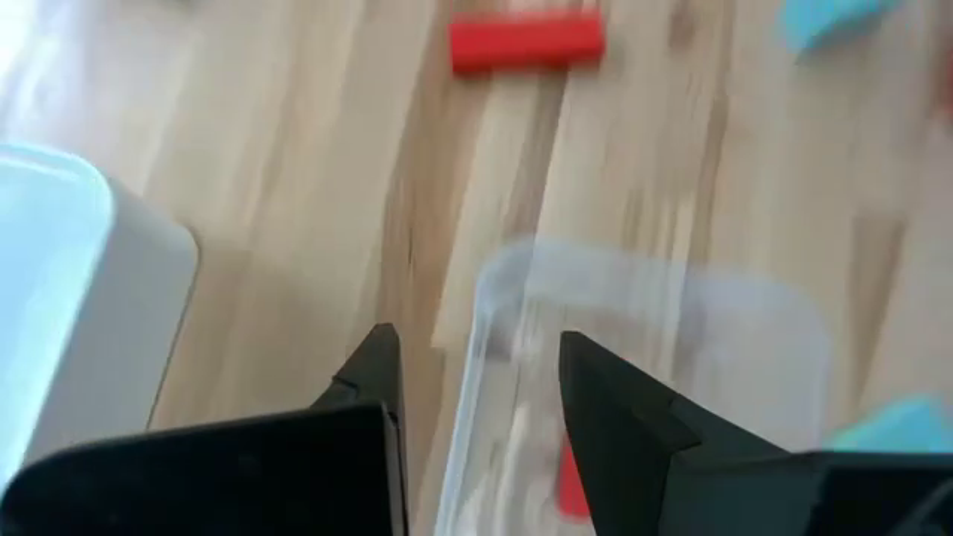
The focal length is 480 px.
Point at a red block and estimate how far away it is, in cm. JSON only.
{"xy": [527, 39], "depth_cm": 27.7}
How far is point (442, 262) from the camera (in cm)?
27.0
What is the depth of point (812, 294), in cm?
27.4
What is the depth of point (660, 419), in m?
0.066
